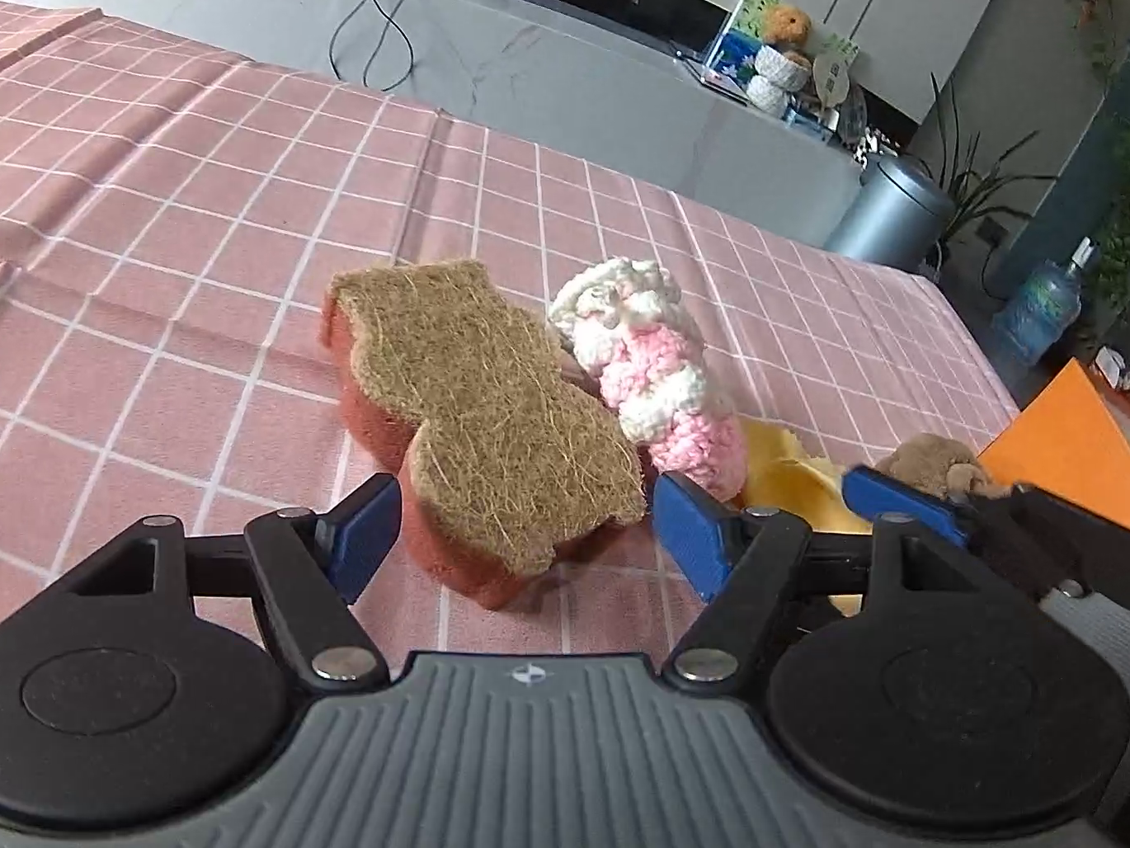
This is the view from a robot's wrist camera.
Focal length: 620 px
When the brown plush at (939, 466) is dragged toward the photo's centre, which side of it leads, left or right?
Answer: Left
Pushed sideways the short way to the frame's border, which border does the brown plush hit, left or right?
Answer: Right
